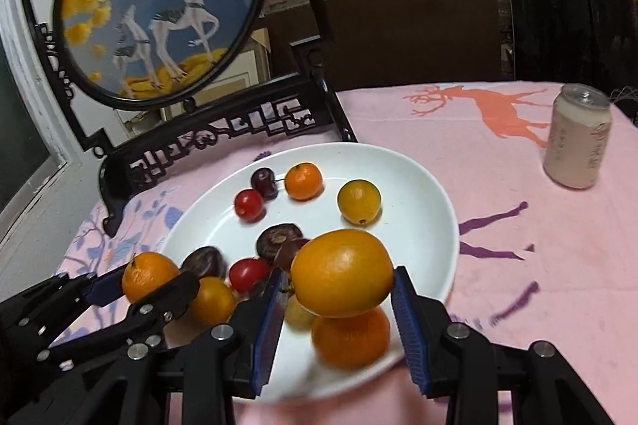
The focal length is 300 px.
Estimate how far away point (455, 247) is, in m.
0.177
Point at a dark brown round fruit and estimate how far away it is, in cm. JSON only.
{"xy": [263, 179], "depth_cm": 29.3}
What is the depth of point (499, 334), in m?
0.158
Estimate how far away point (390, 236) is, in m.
0.237
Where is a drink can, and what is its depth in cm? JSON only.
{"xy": [581, 122], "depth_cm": 18.8}
